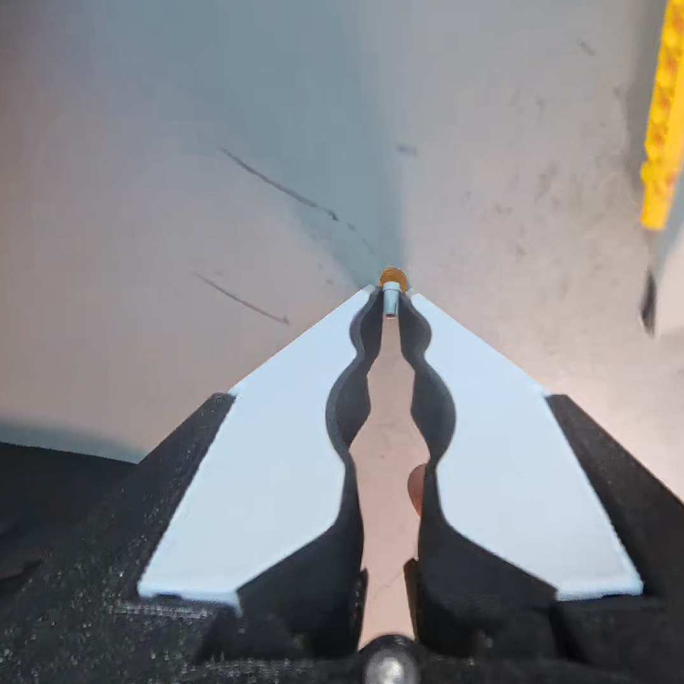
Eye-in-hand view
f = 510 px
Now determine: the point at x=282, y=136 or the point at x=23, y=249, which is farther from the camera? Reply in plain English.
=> That would be the point at x=23, y=249.
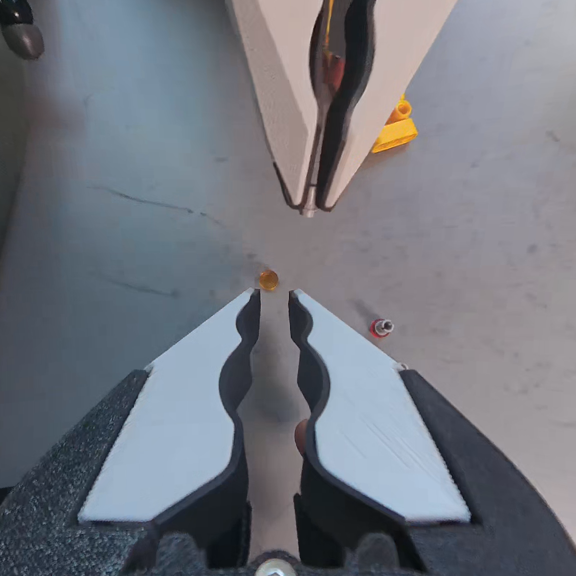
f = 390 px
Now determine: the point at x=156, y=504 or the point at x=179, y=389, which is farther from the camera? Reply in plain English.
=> That would be the point at x=179, y=389.
